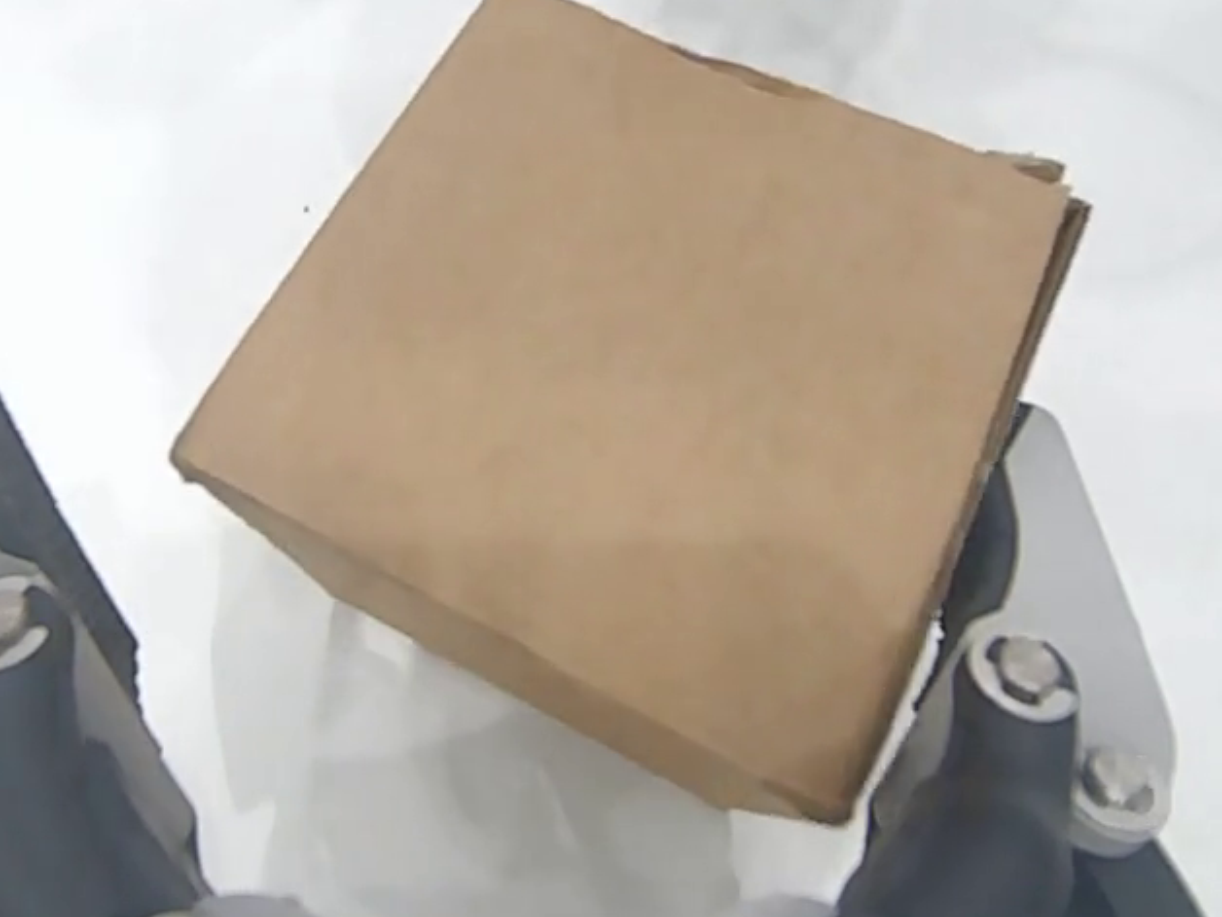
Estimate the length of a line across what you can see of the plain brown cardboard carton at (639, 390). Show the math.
Actual size ~ 7.9 cm
Edge pixels: (300, 260), (965, 515)
Size in pixels = sqrt((965 - 300)**2 + (515 - 260)**2) = 712 px
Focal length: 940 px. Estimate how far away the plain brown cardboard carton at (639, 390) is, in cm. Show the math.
Distance from the camera = focal length * actual size / size in pixels = 940 * 7.9 / 712 = 10.4 cm
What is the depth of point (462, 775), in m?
0.160
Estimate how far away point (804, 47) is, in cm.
22.4
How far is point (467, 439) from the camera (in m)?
0.100
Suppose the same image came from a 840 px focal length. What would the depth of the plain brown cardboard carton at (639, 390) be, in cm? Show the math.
Distance from the camera = focal length * actual size / size in pixels = 840 * 7.9 / 712 = 9.3 cm
